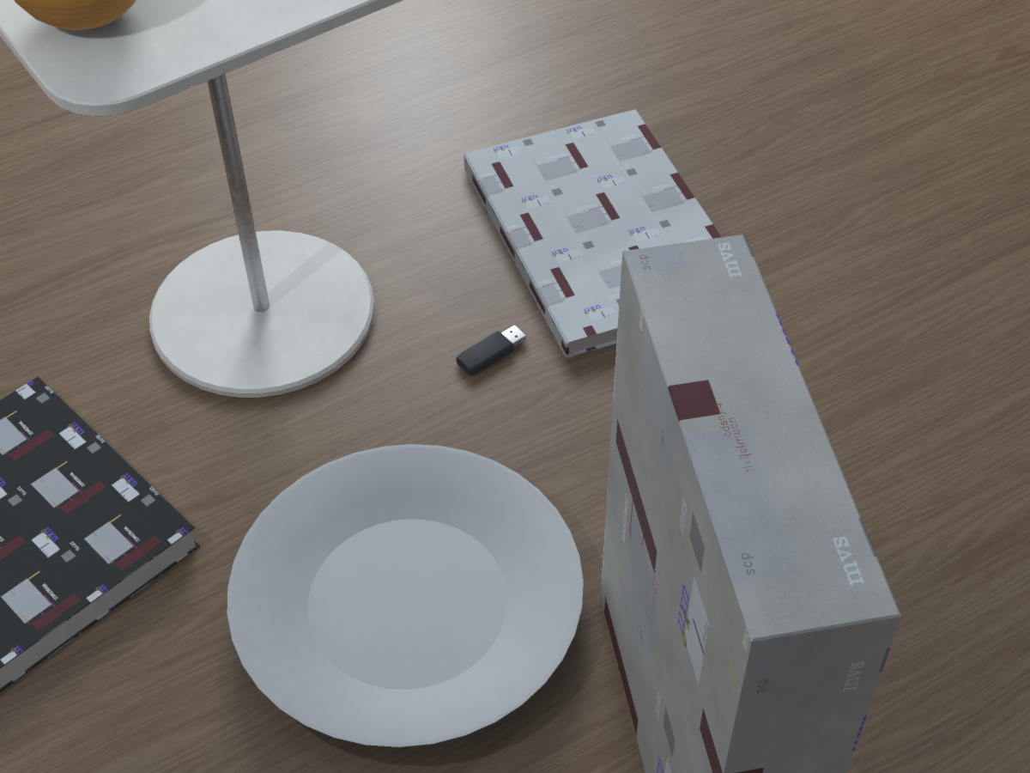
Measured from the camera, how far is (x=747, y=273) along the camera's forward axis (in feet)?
2.087

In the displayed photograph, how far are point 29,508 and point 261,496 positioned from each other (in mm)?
134

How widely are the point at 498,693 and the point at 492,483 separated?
0.453ft

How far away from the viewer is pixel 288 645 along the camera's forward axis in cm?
82.9

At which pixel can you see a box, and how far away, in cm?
[731, 532], 55.1 cm

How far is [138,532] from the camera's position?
86.8cm

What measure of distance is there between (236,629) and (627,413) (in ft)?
0.889

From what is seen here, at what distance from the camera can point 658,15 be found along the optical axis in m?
1.215

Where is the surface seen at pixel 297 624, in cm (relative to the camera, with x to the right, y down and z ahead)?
(-12.2, 13.3, 84.2)

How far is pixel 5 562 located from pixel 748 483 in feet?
1.574

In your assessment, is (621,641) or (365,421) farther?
(365,421)

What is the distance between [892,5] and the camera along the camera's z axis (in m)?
1.222

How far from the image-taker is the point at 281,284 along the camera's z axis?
1012mm

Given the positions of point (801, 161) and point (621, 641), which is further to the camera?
point (801, 161)

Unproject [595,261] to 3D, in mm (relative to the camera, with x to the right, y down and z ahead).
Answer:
(54, -84, 1013)

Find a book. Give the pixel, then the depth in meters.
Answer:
[584, 216], 1.042 meters

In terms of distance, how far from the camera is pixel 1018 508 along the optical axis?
0.897m

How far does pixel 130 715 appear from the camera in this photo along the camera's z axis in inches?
32.03

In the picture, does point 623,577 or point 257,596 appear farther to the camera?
point 257,596
